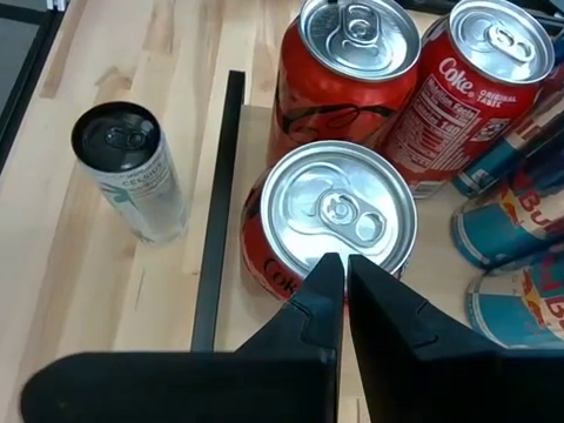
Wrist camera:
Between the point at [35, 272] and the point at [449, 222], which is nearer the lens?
the point at [449, 222]

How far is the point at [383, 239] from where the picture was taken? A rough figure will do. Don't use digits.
twelve centimetres

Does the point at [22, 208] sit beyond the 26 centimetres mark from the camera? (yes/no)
yes

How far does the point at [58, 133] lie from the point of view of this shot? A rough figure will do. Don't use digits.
forty-two centimetres

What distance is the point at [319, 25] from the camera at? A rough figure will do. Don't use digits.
sixteen centimetres

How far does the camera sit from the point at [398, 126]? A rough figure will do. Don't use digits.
twenty-one centimetres

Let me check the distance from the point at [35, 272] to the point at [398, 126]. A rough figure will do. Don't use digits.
thirty-five centimetres

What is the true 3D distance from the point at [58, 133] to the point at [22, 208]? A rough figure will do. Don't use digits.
nine centimetres

